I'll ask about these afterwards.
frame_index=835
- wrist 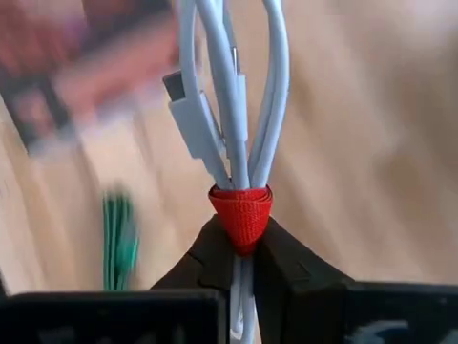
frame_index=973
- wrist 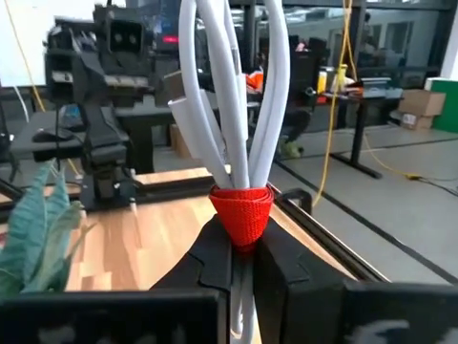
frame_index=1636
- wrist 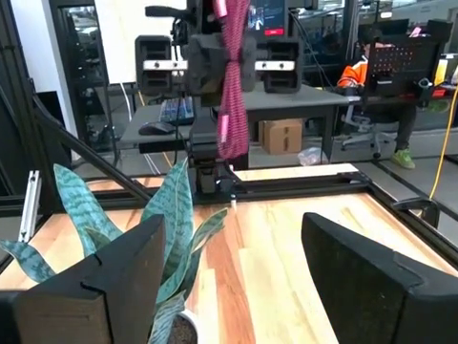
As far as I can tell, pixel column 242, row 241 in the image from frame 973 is 8.6cm from the camera.
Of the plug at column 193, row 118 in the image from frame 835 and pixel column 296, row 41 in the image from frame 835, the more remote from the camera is pixel column 296, row 41 in the image from frame 835.
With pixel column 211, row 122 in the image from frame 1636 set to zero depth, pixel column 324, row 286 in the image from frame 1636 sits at -55.9cm.
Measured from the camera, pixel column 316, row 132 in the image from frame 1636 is 355.5cm away.
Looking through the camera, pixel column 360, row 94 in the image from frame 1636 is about 226.6cm away.
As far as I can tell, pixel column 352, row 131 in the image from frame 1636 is 352.8cm from the camera.
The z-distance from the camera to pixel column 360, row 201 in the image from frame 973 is 258.1cm.
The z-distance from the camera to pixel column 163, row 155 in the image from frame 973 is 333.1cm.
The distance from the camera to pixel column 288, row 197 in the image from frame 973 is 69.0cm.
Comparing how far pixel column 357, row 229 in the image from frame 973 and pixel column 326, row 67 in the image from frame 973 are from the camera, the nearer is pixel column 357, row 229 in the image from frame 973.
